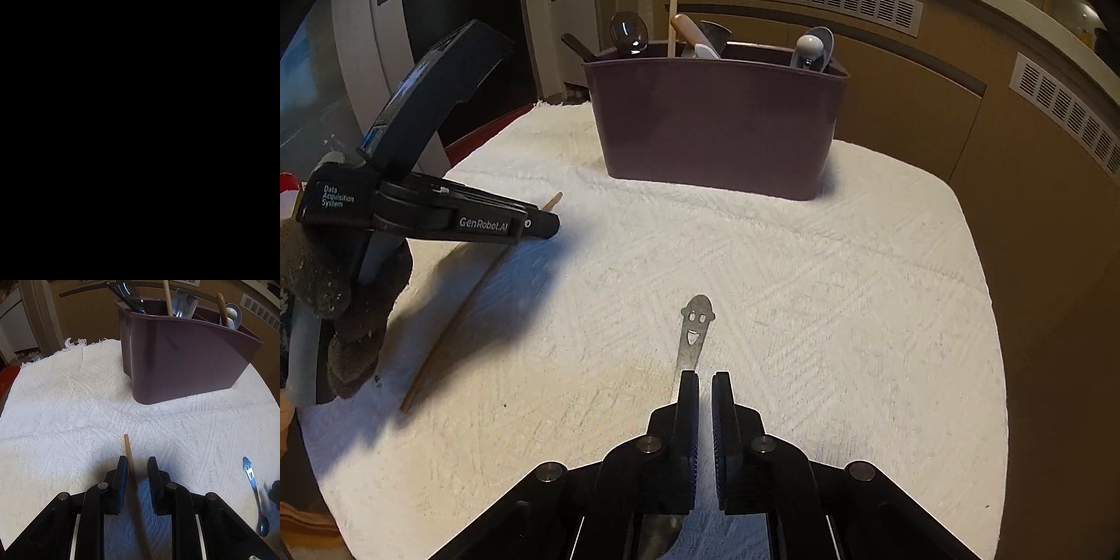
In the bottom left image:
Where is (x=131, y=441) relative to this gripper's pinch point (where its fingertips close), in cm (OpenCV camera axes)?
(-0.7, -1.9, 0.6)

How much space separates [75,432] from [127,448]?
61 millimetres

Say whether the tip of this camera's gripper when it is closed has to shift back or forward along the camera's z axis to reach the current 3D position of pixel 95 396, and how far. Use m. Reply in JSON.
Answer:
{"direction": "forward", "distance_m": 0.031}

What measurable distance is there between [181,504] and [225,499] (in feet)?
0.320

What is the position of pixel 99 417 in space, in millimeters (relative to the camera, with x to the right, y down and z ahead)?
(-45, -3, 146)

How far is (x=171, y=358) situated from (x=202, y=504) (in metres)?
0.110

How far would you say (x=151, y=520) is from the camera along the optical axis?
0.320 ft

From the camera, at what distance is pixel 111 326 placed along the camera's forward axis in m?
0.594

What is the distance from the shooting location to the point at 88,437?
134mm

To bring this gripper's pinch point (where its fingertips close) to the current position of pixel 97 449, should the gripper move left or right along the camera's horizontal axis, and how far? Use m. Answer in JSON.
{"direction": "left", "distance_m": 0.041}

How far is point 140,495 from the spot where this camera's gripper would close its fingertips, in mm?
34

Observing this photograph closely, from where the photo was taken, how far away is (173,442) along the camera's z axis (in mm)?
137

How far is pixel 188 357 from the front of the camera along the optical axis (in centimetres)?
10.5

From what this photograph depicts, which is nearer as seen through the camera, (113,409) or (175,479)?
(175,479)

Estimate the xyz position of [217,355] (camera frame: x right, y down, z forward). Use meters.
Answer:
(0.080, -0.068, 0.108)

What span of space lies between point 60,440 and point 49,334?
85.8cm

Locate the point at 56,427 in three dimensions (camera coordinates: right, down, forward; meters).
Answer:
(-0.099, 0.008, 0.136)

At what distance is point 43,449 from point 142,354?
14.6 cm

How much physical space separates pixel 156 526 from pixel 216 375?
182 millimetres

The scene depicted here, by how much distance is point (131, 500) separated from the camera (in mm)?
107

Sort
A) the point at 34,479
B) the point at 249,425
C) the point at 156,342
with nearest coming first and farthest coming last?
the point at 156,342, the point at 34,479, the point at 249,425

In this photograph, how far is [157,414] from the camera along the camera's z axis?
15.1 centimetres

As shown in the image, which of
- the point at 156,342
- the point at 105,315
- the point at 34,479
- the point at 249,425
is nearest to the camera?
the point at 156,342

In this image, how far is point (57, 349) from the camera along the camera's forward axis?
0.696 m

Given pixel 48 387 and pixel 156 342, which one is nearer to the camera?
pixel 156 342

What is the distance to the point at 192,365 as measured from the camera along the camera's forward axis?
11.6 cm

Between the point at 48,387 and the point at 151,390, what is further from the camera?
the point at 48,387
